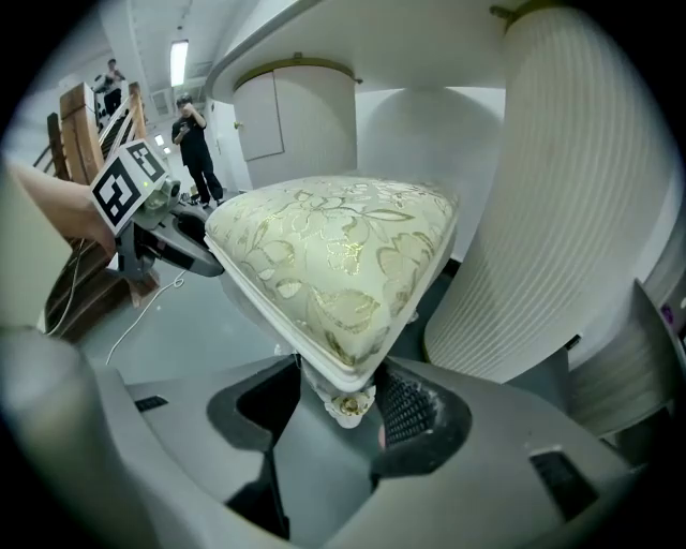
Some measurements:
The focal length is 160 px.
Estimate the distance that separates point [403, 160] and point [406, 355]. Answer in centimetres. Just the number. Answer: 73.4
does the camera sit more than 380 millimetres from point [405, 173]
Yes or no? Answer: Yes
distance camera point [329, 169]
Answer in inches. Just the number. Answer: 16.8
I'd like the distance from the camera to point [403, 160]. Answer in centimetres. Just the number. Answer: 57.0
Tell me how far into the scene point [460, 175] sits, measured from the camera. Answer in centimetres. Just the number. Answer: 45.0
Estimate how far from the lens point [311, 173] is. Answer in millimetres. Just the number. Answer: 412
